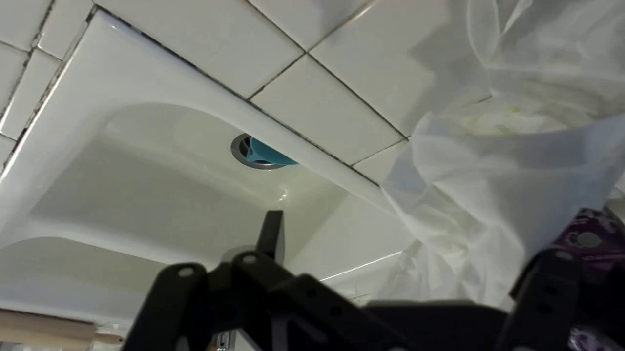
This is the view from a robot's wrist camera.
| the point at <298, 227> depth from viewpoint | 71.3 centimetres |
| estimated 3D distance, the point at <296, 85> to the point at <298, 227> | 50.3 centimetres |
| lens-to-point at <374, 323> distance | 7.7 centimetres |
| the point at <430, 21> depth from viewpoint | 19.4 centimetres |
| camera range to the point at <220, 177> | 70.3 centimetres |
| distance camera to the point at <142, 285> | 87.7 centimetres |
